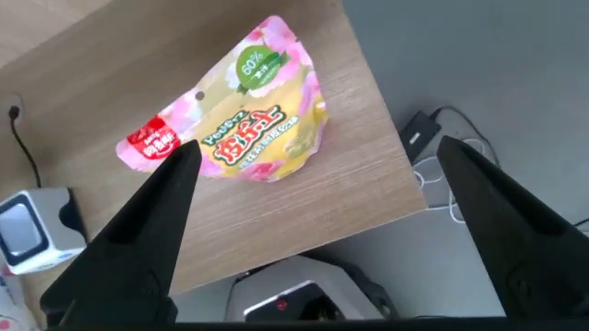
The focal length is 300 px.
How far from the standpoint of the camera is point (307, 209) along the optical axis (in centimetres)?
40.8

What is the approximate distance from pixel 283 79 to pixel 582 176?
1179 millimetres

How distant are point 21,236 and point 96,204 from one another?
100 millimetres

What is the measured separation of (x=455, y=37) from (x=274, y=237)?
1.055 meters

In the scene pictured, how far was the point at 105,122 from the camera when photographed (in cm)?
48.6

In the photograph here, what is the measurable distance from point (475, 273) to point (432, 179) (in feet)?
1.154

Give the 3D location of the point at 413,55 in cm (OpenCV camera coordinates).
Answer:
(43.7, -40.7, 110.7)

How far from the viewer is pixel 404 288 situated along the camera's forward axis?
3.561 ft

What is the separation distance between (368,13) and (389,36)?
12.6cm

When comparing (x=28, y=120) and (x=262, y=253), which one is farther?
(x=28, y=120)

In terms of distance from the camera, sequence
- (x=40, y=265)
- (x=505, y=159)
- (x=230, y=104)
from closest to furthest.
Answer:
1. (x=230, y=104)
2. (x=40, y=265)
3. (x=505, y=159)

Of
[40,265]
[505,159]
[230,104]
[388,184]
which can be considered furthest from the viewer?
[505,159]

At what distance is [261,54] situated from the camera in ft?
0.776

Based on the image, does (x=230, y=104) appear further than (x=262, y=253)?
No

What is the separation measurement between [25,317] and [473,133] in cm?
124.3

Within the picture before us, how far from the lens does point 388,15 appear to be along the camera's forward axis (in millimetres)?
1139

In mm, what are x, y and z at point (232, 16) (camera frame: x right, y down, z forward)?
(-93, -224, 450)

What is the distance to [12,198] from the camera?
0.434 meters

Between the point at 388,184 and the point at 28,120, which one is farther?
the point at 28,120

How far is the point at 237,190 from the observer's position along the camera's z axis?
16.97 inches

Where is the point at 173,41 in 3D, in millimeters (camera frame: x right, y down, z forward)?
(-189, -194, 468)

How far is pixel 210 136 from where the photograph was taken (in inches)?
10.54

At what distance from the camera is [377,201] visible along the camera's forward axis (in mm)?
391
